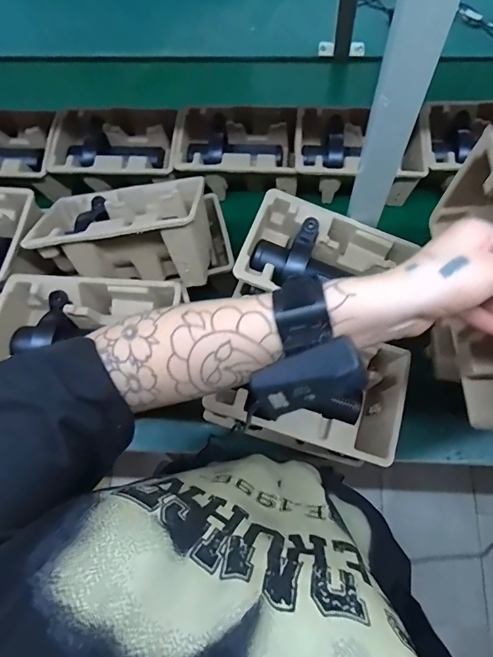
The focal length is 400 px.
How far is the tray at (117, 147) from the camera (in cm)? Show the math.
Opposite edges: (48, 141), (170, 143)
True span ≈ 22.3 cm
Span in pixels = √((170 − 48)² + (143 − 141)²) = 122 px
Distance from the camera = focal length × true span / span in pixels = 400 × 22.3 / 122 = 73.1 cm
